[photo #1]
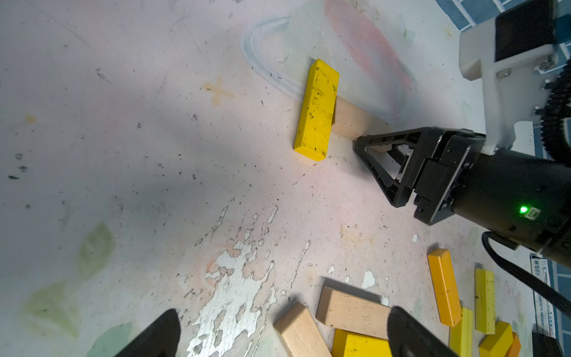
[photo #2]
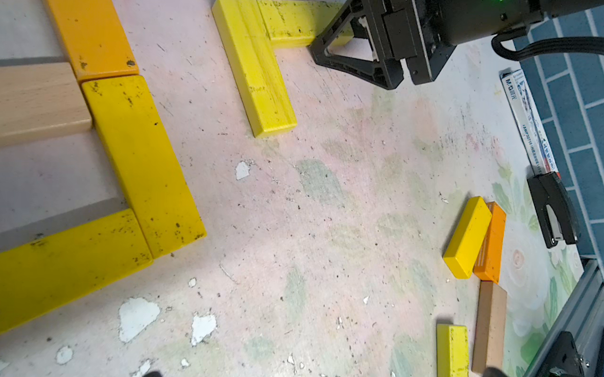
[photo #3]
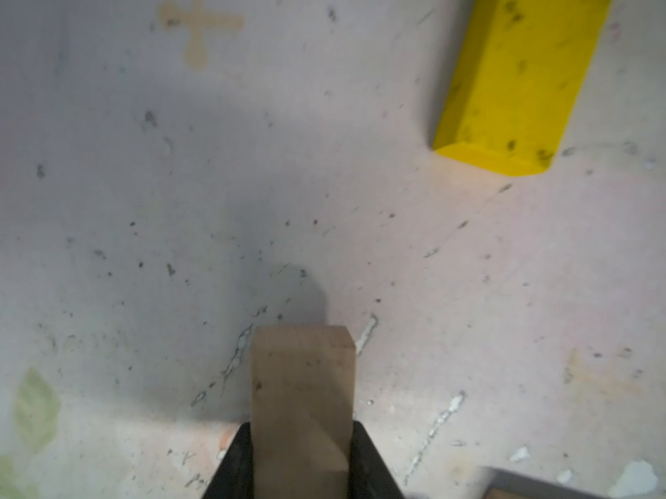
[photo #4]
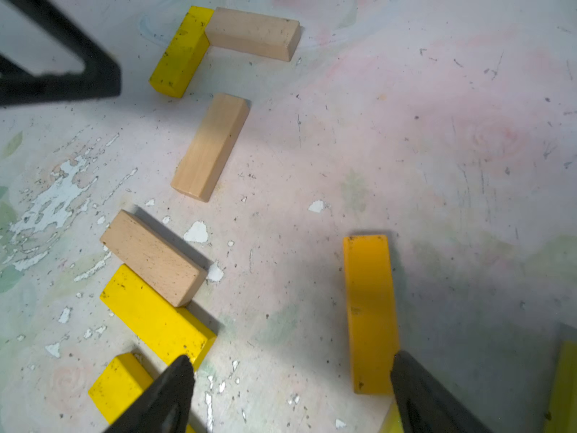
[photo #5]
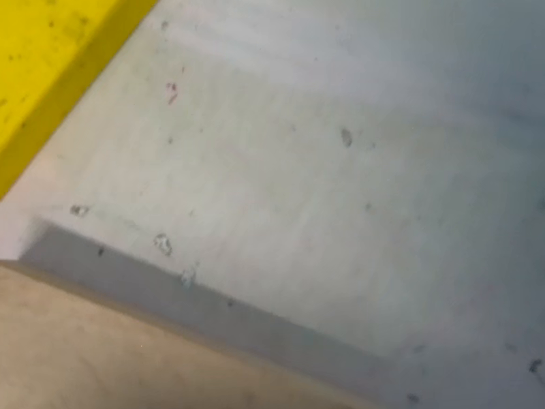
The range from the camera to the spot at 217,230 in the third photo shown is 8.5 centimetres.
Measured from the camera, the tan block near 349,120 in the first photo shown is 22.5 centimetres away.
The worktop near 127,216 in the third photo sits 8.0 centimetres from the camera.
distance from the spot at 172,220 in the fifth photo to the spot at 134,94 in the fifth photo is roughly 3.0 centimetres
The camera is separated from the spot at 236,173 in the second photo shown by 21.3 centimetres.
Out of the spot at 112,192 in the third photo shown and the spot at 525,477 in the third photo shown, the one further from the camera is the spot at 525,477 in the third photo shown.
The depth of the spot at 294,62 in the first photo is 21.8 centimetres.
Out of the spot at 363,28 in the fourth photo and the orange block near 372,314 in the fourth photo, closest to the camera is the orange block near 372,314 in the fourth photo.
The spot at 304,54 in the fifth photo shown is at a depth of 11.4 centimetres.
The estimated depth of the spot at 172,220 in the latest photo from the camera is 10.6 centimetres.
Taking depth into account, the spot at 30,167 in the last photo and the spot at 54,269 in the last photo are 2.4 centimetres apart.
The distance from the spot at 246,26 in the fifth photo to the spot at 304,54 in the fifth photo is 1.6 centimetres.
